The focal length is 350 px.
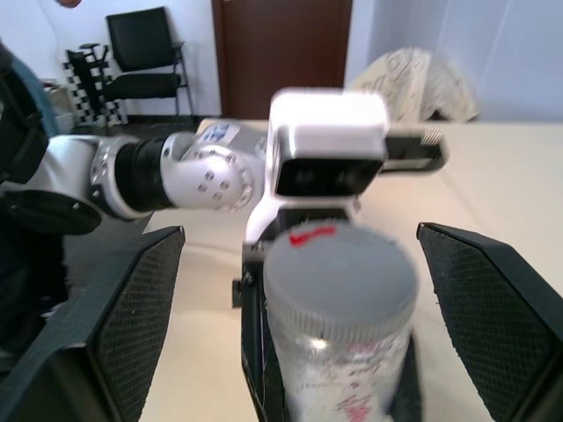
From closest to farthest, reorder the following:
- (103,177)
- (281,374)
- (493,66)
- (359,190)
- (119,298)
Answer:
(119,298) < (281,374) < (359,190) < (103,177) < (493,66)

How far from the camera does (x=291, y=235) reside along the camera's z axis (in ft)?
0.351

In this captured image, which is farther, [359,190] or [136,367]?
[359,190]

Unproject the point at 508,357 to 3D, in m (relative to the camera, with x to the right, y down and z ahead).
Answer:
(0.044, 0.028, 0.065)

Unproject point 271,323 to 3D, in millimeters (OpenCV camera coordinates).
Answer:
(-1, 31, 95)

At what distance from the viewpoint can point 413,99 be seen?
3.800 feet

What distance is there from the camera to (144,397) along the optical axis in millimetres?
71

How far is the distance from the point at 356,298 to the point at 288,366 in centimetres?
2.8

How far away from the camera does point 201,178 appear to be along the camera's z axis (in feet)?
0.769

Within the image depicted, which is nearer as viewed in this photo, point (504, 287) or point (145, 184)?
point (504, 287)

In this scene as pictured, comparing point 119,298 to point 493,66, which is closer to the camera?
point 119,298

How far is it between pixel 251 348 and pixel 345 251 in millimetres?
49

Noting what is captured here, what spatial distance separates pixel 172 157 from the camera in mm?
238

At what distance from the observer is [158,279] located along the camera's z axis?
8.1 cm

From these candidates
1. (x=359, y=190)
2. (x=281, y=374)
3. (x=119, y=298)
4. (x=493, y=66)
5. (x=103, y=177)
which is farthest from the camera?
(x=493, y=66)

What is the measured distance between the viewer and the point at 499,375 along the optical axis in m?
0.067

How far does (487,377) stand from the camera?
0.071m

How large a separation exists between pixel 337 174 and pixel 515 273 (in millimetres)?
82

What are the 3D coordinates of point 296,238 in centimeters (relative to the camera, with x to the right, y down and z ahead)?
(0.6, 0.9, 10.5)

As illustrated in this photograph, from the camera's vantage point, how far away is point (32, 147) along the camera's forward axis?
23.7cm

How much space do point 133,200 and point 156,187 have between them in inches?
0.93

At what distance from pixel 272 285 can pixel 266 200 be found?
0.100 m
